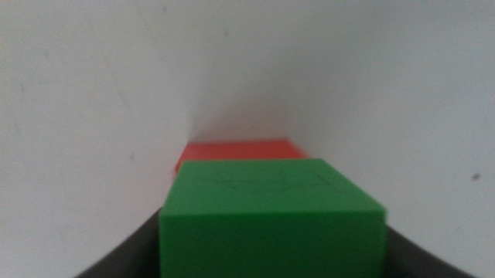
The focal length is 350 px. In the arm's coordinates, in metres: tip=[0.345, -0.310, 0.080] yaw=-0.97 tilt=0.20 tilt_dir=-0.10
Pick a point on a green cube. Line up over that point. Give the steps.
Green cube: pixel (270, 212)
Going straight down, the gripper lands at: (240, 178)
Gap right in the image ≈ -0.001 m
Gap up in the image ≈ 0.019 m, ignoring height (the point only appears below the landing spot because of the viewpoint)
Image right, in the arm's axes = (cos(yaw), sin(yaw)) = (cos(-0.97), sin(-0.97)) = (0.565, -0.825)
Image up, in the arm's axes = (-sin(yaw), cos(yaw)) = (0.825, 0.565)
Move = gap right × image right + gap up × image up = -0.001 × (0.565, -0.825) + 0.019 × (0.825, 0.565) = (0.015, 0.012) m
Goal = tip + move = (0.345, -0.310) + (0.015, 0.012) = (0.360, -0.298) m
Distance to move = √(0.015² + 0.012²) = 0.019 m
Lined up to begin with (within 0.02 m)? 0.019 < 0.02, so yes
